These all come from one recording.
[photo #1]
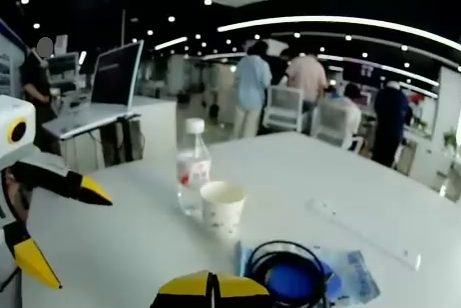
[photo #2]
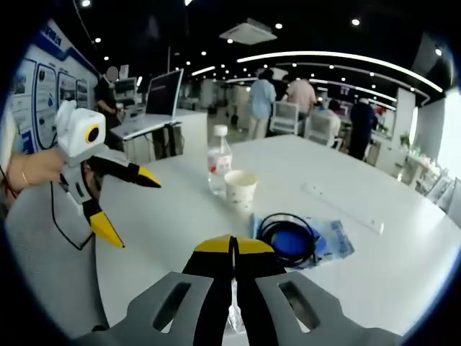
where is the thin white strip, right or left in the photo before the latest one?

right

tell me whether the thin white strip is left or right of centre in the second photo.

right

